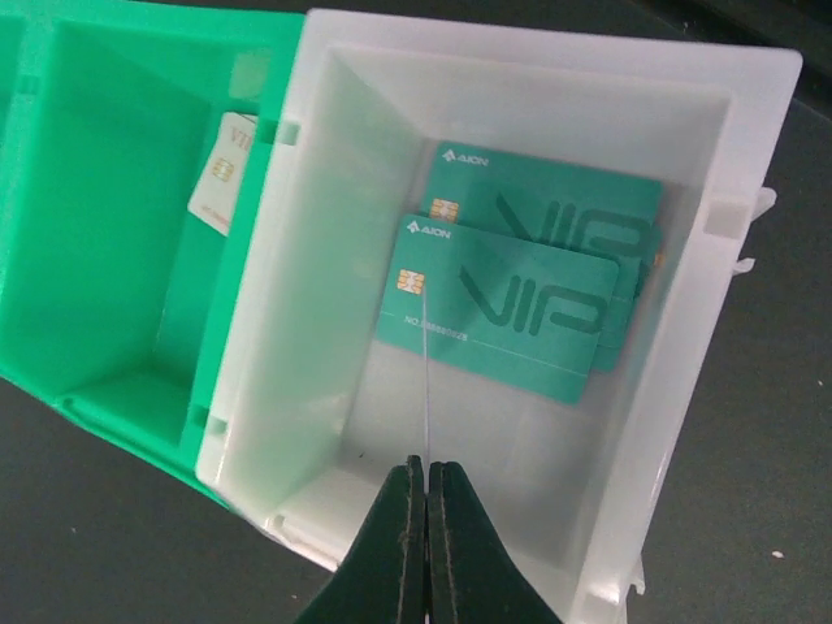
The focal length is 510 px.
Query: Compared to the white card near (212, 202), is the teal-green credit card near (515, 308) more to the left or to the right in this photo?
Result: Right
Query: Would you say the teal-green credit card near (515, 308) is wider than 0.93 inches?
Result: Yep
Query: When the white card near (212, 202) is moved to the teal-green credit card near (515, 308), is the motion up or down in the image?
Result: Down
